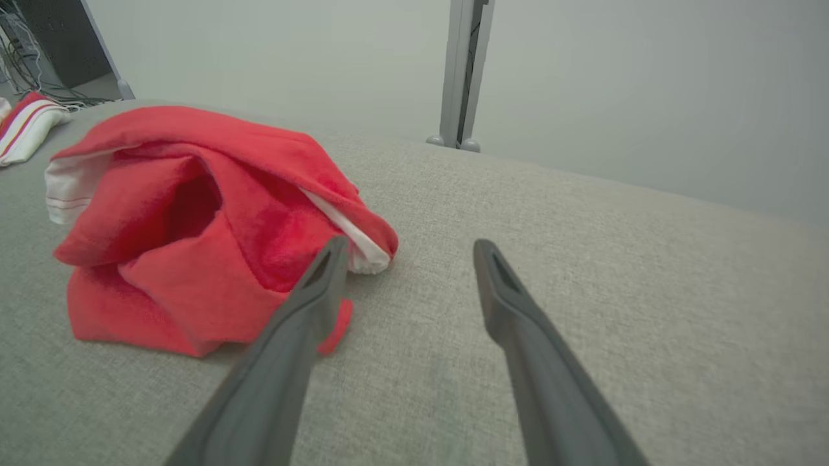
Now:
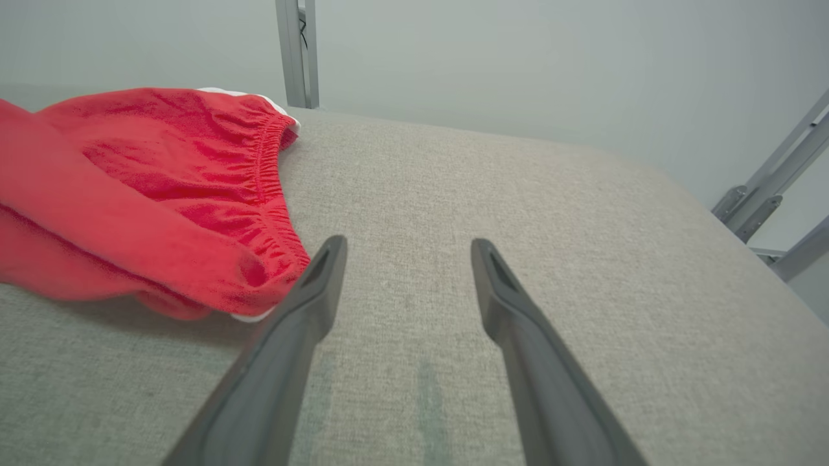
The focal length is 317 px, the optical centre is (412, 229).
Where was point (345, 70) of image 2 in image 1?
[509, 102]
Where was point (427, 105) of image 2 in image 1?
[599, 145]
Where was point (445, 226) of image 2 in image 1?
[749, 395]
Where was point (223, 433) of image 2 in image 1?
on the gripper
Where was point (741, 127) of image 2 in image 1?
out of view
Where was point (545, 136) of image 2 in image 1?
[754, 195]
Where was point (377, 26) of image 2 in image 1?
[558, 57]
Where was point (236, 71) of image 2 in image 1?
[397, 99]
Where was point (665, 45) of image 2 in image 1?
out of view
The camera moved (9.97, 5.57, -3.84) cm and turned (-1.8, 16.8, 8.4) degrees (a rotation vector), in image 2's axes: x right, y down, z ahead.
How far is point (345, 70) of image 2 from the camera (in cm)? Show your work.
Match in image 1: (509, 102)
Lens distortion: small
Without the rotation = (509, 102) rotated by (1.8, -16.8, -8.4) degrees = (395, 89)
Shift in x = 395 - 345 = 50 px
Pixels from centre = 395 - 412 = -17 px
Depth = (focal length · move right - pixels from centre · move ahead) / shift = (317 · 9.97 - (-17) · (-3.84)) / 50 = (3160.49 - 65.28) / 50 = 3095.21 / 50 = 61.9 cm
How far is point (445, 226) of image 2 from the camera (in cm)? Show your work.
Match in image 1: (749, 395)
Lens distortion: too large to triangulate
Depth ≈ 22.3 cm
